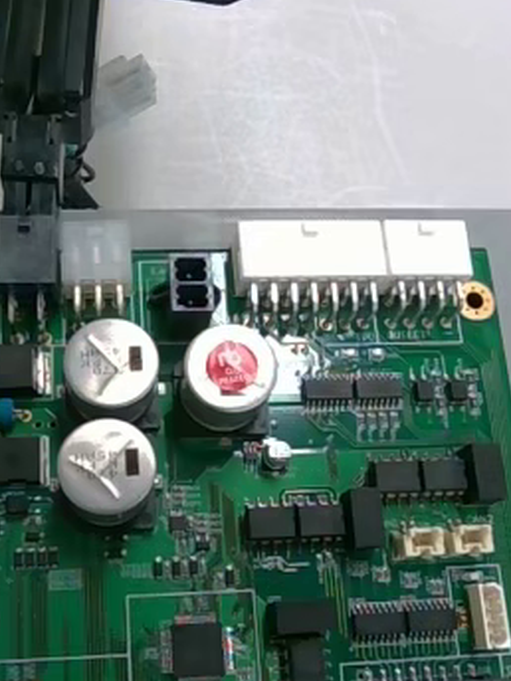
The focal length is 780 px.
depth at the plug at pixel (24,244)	152mm
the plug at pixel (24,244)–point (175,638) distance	81mm
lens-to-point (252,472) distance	156mm
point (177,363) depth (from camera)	159mm
